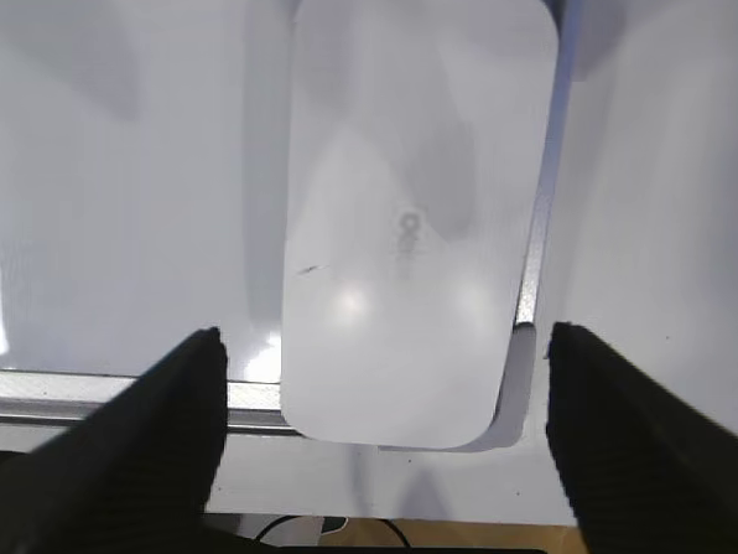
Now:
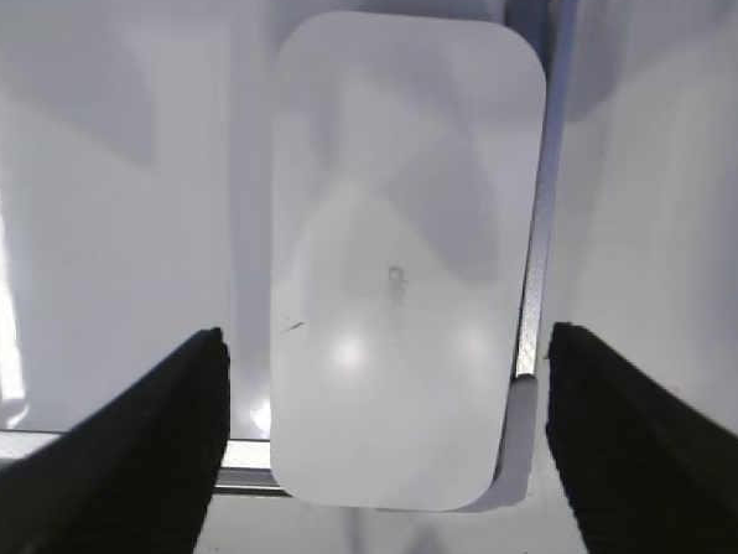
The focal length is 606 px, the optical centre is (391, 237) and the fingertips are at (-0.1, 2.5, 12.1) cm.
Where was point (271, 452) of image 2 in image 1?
[282, 394]
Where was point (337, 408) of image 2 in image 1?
[346, 352]
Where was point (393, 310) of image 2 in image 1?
[400, 260]
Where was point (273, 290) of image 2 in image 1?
[287, 233]
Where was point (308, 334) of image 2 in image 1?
[319, 279]
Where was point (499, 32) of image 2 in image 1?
out of view
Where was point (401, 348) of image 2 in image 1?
[408, 297]
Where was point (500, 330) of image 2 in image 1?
[504, 281]
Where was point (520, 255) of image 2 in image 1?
[526, 210]
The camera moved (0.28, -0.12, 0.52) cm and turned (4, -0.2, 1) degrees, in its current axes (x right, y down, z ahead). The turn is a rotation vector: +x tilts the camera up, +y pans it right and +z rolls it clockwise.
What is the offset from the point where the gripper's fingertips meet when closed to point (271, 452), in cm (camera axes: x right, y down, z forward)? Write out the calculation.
In image 1: (282, 394)
Lens distortion: small
Without the rotation = (282, 394) rotated by (-4, 0.2, -1) degrees = (285, 442)
Parallax in x = 285 - 271 = 14 px
Pixels from centre = 285 - 391 = -106 px
Depth = (focal length * move right - pixels from centre * move ahead) / parallax = (606 * 0.28 - (-106) * 0.52) / 14 = (169.68 - (-55.12)) / 14 = 224.8 / 14 = 16.1 cm
Right of the camera = (x - centre x) * depth / focal length = (271 - 391) * 16.1 / 606 = -3.2 cm
Down from the camera = (y - centre y) * depth / focal length = (452 - 237) * 16.1 / 606 = 5.7 cm
Offset = (right, down, depth) - fingertips = (-3.2, 5.7, 16.1) - (-0.1, 2.5, 12.1) = (-3.1, 3.2, 4.0) cm
Is that point where the fingertips would close? no
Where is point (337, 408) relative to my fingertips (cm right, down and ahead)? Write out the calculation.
In image 1: (346, 352)
Lens distortion: small
Without the rotation = (346, 352) rotated by (-4, 0.2, -1) degrees = (350, 397)
Parallax in x = 350 - 337 = 13 px
Pixels from centre = 350 - 391 = -41 px
Depth = (focal length * move right - pixels from centre * move ahead) / parallax = (606 * 0.28 - (-41) * 0.52) / 13 = (169.68 - (-21.32)) / 13 = 191 / 13 = 14.7 cm
Right of the camera = (x - centre x) * depth / focal length = (337 - 391) * 14.7 / 606 = -1.3 cm
Down from the camera = (y - centre y) * depth / focal length = (408 - 237) * 14.7 / 606 = 4.1 cm
Offset = (right, down, depth) - fingertips = (-1.3, 4.1, 14.7) - (-0.1, 2.5, 12.1) = (-1.2, 1.6, 2.6) cm
Is that point where the fingertips would close? no
